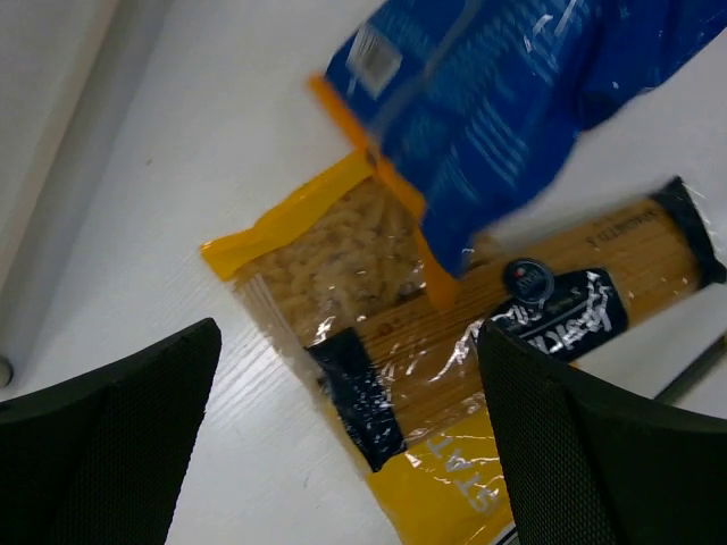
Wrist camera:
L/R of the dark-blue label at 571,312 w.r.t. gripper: Right
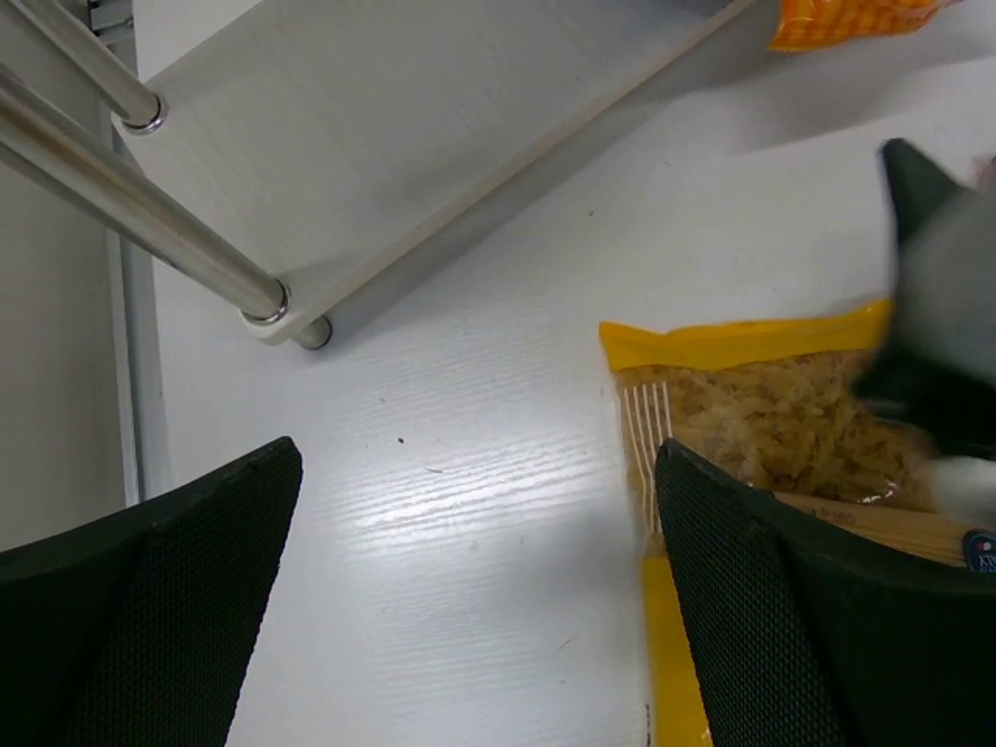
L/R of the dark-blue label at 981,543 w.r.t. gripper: Right
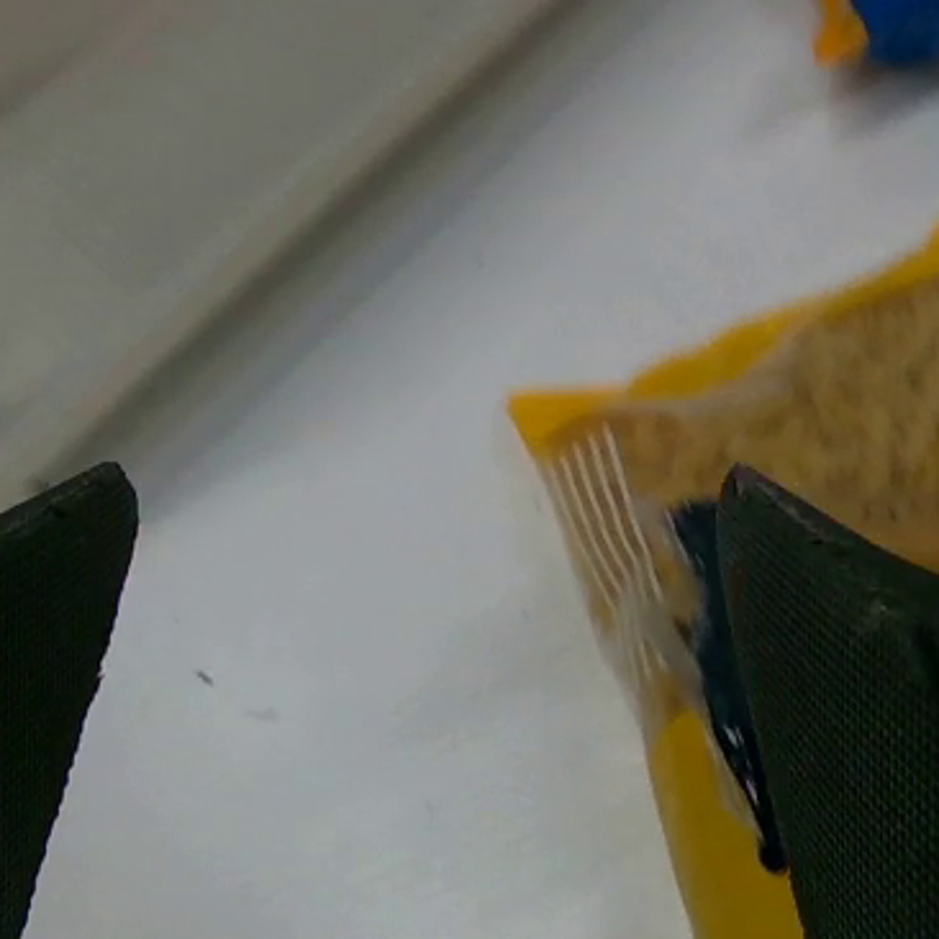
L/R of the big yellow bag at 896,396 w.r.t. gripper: Right
